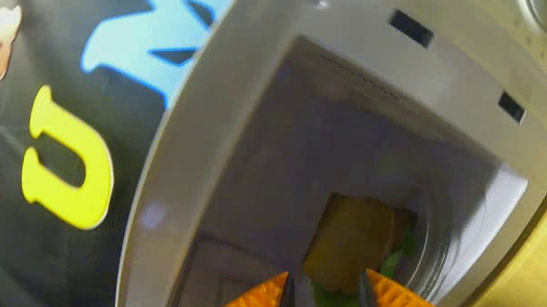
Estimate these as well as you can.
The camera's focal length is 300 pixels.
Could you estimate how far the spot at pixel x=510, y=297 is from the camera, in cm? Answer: Maybe 14.8cm.
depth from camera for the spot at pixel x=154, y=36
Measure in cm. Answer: Approximately 51.1cm.
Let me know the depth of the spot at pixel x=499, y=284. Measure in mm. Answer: It's roughly 164mm from the lens.
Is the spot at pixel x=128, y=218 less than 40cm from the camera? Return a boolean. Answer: False
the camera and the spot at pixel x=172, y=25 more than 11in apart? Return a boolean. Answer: True
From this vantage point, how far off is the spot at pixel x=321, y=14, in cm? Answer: Maybe 9.1cm.
